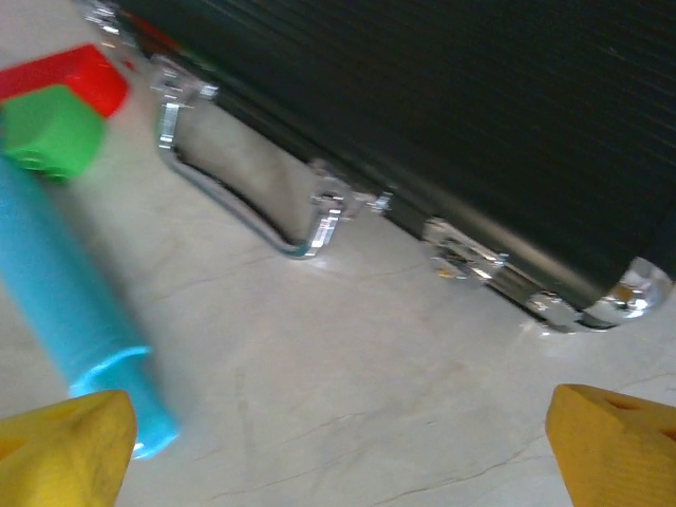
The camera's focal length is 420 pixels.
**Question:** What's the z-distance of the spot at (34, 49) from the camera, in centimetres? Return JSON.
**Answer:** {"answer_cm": 24.6}

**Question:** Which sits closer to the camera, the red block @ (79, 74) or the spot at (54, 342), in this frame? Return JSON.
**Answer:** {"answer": "spot at (54, 342)"}

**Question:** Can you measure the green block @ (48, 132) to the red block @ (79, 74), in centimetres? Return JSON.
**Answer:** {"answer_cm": 3.2}

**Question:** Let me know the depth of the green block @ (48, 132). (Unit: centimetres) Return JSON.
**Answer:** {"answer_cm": 18.9}

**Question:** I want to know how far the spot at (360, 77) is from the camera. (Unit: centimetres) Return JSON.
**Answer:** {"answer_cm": 13.4}

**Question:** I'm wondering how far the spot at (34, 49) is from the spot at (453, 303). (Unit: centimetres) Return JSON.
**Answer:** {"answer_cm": 27.9}

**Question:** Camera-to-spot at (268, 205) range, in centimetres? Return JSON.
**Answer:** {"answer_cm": 19.7}

